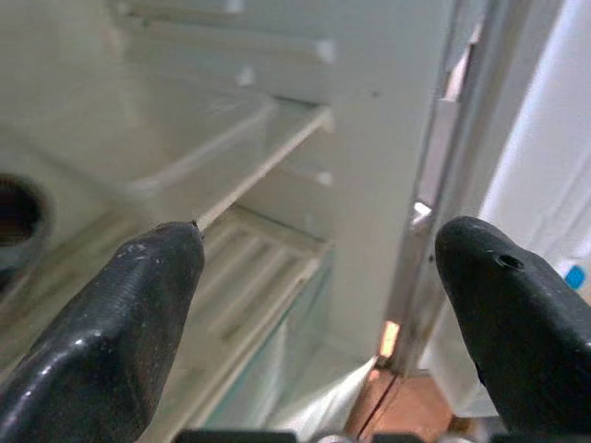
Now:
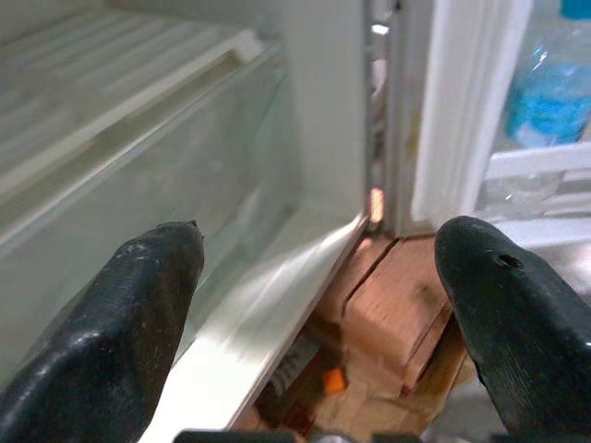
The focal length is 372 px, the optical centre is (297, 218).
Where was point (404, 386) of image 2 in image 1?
out of view
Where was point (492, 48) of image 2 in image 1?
hidden
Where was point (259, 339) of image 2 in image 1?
out of view
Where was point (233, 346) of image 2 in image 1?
out of view
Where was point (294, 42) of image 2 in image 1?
[340, 258]
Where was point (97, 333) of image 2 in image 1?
on the gripper
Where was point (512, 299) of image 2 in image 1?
on the gripper
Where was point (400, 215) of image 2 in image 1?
[406, 362]
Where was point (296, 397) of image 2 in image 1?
out of view
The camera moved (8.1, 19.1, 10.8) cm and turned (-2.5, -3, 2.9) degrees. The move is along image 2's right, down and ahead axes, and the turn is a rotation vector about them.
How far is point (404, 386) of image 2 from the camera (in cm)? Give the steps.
In image 1: out of view, so can't triangulate
Depth by eye ≈ 48.3 cm
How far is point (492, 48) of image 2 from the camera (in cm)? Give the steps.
In image 1: hidden, so can't triangulate
Depth by eye ≈ 23.4 cm
